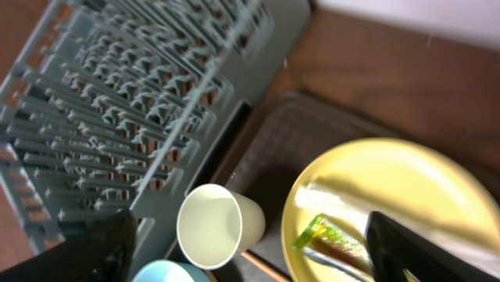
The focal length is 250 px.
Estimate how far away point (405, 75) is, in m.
0.279
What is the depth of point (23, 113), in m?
0.548
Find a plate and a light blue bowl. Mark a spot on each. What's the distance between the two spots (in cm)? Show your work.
Plate: pixel (387, 169), depth ≈ 26.2 cm
Light blue bowl: pixel (162, 270), depth ≈ 31.8 cm
Gap in the image plane ≈ 28.7 cm
Depth gap = 31.8 − 26.2 = 5.6 cm
Distance = √(gap in the image plane² + depth gap²) = √(28.7² + 5.6²) = 29.2 cm
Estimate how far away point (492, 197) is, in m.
0.222
